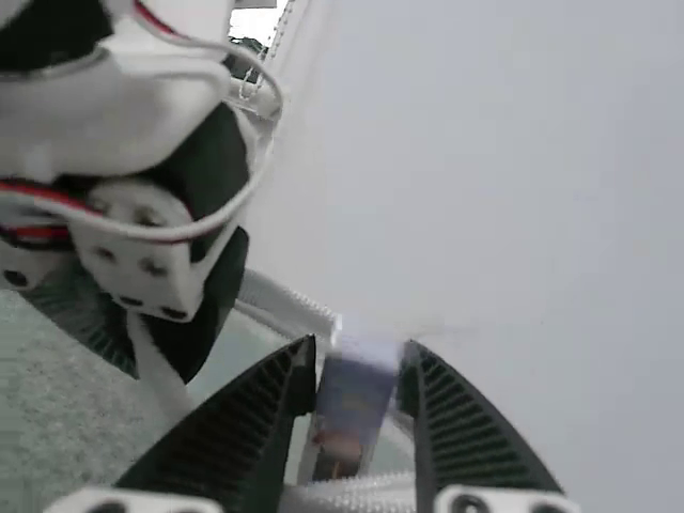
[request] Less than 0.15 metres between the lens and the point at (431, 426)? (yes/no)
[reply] yes
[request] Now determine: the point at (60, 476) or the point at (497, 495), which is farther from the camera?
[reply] the point at (60, 476)
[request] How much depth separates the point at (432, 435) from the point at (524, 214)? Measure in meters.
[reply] about 0.307 metres
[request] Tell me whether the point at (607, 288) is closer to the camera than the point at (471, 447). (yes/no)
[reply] no
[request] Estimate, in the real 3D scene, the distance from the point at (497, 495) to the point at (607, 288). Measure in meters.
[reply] about 0.342 metres
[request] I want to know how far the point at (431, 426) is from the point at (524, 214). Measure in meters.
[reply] about 0.337 metres
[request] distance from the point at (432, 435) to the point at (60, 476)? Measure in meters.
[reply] about 0.243 metres
